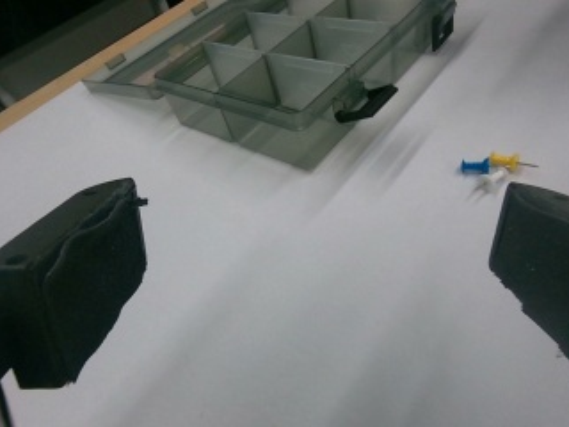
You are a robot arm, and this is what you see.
(1) whats closer to the camera the spot at pixel (246, 18) or the spot at pixel (480, 242)
Solution: It looks like the spot at pixel (480, 242) is nearer.
(2) Tell me the distance from the viewpoint to the spot at pixel (336, 38).
Solution: About 26.3 cm from the camera.
(3) Which has the lower depth value, the spot at pixel (160, 57) or the spot at pixel (242, 111)?
Solution: The spot at pixel (242, 111) is in front.
(4) The spot at pixel (93, 239) or the spot at pixel (207, 73): which one is nearer the camera?
Solution: The spot at pixel (93, 239) is closer.
